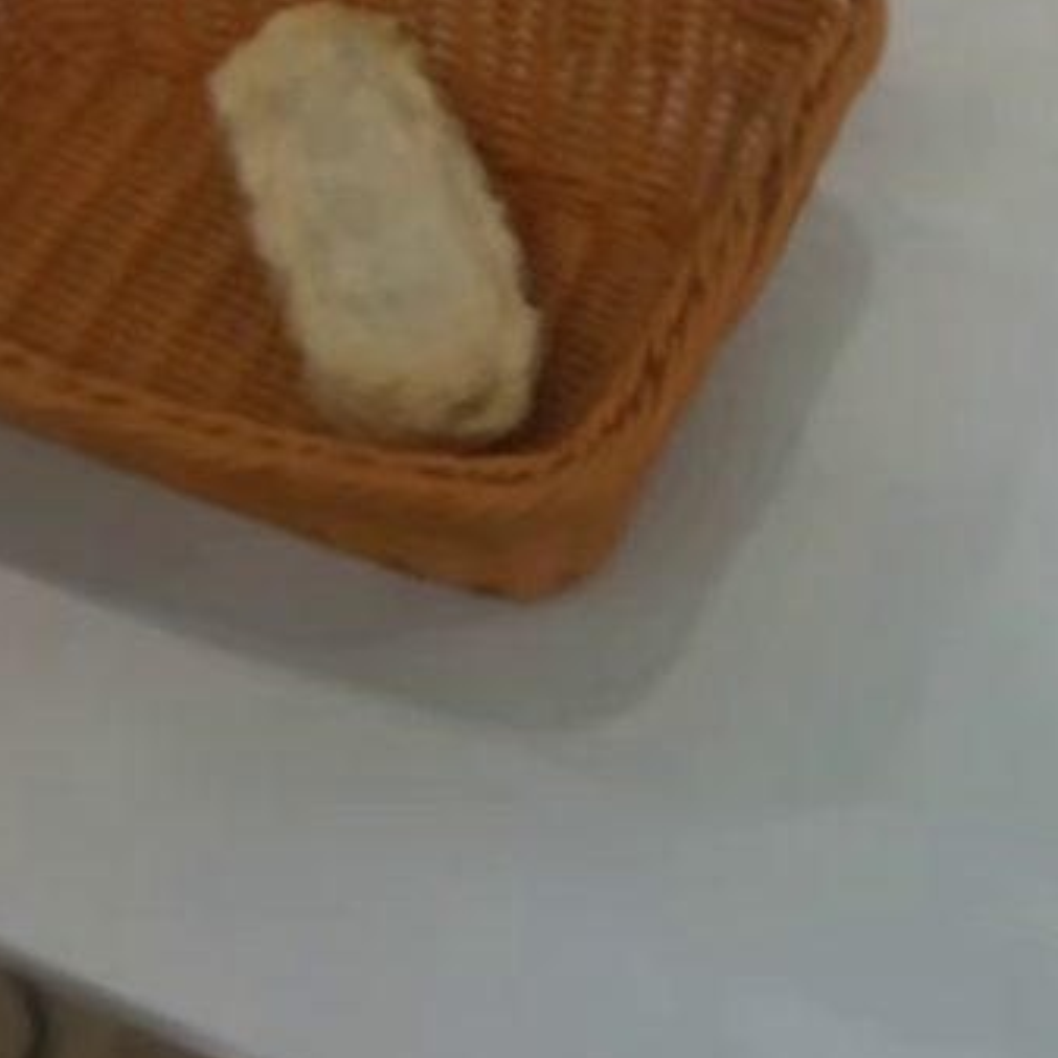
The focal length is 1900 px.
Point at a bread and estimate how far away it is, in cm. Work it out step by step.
Position in the image: (384, 240)
Opposite edges: (271, 268), (490, 189)
Size in the image = sqrt((490 - 271)^2 + (268 - 189)^2) = 233 px
Actual size: about 6.0 cm
Depth = focal length * actual size / size in the image = 1900 * 6.0 / 233 = 48.9 cm
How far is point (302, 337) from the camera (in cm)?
47.4
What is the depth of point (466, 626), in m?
0.498
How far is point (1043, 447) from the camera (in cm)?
52.7
